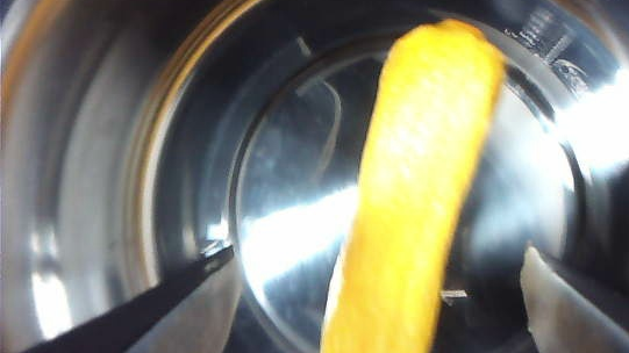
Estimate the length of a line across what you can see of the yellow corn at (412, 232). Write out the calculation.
Real span ≈ 2.9 cm
Opposite edges: (355, 218), (452, 242)
Span in pixels = √((452 - 355)² + (242 - 218)²) = 100 px
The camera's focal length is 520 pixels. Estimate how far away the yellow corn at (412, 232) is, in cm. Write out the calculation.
Depth = focal length × real span / span in pixels = 520 × 2.9 / 100 = 15.1 cm
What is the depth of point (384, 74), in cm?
16.3
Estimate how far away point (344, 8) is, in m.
0.19
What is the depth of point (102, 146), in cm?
16.5
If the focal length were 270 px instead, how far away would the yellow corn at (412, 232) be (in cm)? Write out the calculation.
Depth = focal length × real span / span in pixels = 270 × 2.9 / 100 = 7.8 cm
